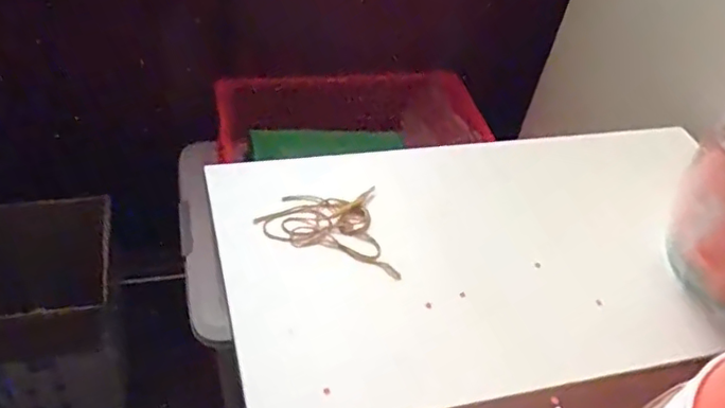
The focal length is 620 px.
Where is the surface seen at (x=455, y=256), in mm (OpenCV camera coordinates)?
(82, 47, 561)

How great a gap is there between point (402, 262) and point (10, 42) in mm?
504

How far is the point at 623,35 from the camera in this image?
3.682 ft

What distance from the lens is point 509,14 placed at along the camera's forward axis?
4.010 feet

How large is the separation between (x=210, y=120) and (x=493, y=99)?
2.075 ft

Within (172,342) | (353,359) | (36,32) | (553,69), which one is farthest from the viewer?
(553,69)

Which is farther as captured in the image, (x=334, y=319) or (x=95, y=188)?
(x=95, y=188)

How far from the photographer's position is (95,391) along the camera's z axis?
0.909 m

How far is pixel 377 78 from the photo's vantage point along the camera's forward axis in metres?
1.118

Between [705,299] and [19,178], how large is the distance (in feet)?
3.014

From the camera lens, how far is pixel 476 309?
52.9 centimetres

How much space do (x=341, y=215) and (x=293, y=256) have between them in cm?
6.2

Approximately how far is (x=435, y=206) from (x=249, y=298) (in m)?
0.199

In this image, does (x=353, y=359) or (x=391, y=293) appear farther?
(x=391, y=293)

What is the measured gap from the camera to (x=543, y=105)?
118.0 cm

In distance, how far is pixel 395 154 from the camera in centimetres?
64.1

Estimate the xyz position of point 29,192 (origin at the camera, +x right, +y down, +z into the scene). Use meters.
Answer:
(-0.535, -0.018, 0.974)

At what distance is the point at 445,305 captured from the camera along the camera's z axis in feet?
1.730

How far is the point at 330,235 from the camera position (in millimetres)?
556

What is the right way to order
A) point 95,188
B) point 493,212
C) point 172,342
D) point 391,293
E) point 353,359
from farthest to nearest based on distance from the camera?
point 95,188 → point 172,342 → point 493,212 → point 391,293 → point 353,359

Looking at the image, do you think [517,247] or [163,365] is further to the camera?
[163,365]

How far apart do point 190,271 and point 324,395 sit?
1.844ft

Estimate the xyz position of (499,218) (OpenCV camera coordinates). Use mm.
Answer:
(128, 14, 593)
